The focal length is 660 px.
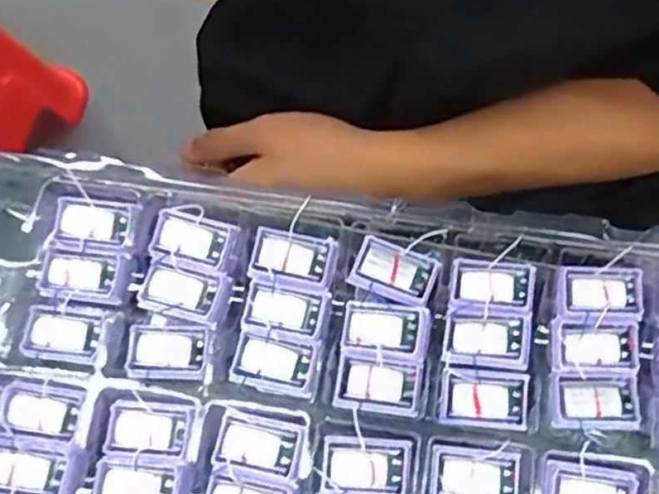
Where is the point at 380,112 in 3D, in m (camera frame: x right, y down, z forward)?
(0.032, -0.081, 0.402)

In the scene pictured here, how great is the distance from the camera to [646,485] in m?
0.23

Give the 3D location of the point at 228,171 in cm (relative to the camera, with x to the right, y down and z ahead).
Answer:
(-6.0, -4.5, 40.8)

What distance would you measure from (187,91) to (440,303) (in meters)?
1.14

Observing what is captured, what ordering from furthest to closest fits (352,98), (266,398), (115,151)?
(115,151) → (352,98) → (266,398)

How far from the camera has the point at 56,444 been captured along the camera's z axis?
0.26m

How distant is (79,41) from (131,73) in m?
0.10

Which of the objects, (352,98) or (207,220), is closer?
(207,220)

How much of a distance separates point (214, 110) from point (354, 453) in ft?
1.02

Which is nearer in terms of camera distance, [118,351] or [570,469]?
[570,469]

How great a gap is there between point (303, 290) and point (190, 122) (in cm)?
109.2

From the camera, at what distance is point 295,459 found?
252 millimetres

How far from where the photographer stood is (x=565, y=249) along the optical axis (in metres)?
0.26

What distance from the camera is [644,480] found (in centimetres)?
23.2

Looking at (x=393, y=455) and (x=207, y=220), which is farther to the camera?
(x=207, y=220)

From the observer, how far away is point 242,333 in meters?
0.27

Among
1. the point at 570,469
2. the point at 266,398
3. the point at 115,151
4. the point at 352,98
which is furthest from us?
the point at 115,151

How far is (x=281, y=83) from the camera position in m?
0.44

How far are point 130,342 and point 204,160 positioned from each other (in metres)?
0.17

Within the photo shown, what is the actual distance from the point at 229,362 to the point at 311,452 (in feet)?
0.16

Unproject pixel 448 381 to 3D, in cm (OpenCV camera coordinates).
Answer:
(4.6, 5.3, 25.1)

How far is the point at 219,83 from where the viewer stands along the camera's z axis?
18.97 inches

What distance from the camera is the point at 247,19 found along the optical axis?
0.45 m
